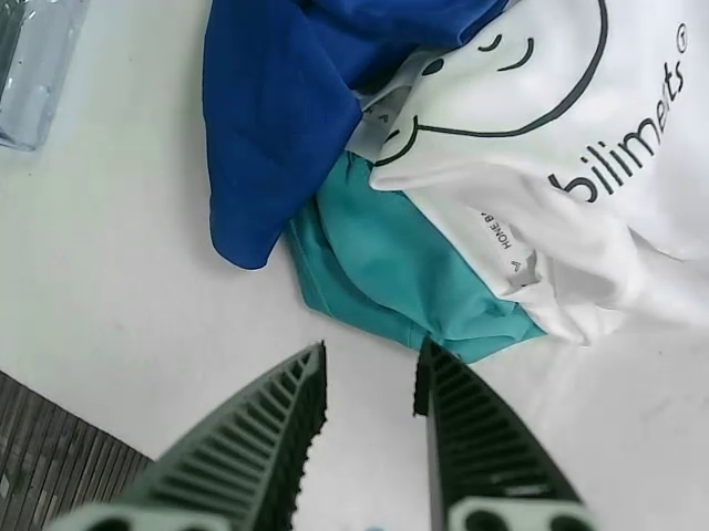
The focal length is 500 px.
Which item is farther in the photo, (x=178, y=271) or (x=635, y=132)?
(x=178, y=271)

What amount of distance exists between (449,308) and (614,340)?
0.09m

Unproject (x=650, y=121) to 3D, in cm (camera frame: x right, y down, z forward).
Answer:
(11.3, -5.5, 19.2)

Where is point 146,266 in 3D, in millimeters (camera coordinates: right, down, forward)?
(-134, 0, 322)

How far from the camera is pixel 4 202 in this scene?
0.35 m

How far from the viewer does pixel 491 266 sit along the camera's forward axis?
9.01 inches

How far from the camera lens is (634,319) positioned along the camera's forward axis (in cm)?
25.4

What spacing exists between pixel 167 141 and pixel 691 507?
35.7 centimetres

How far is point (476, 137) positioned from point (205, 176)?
188mm

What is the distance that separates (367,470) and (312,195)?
0.16 meters

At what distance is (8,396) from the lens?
126.5cm

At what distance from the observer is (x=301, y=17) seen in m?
0.23

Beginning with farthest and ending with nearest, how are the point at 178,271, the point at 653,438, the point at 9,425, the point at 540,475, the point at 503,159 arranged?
the point at 9,425 > the point at 178,271 > the point at 653,438 > the point at 503,159 > the point at 540,475

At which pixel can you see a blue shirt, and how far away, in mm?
[277, 122], 237 mm

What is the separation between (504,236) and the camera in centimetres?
22.8

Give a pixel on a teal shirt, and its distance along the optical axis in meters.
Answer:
(399, 277), 0.252 meters

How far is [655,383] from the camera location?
25.3cm

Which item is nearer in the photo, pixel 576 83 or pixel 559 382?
pixel 576 83

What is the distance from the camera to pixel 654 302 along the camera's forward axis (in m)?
0.20
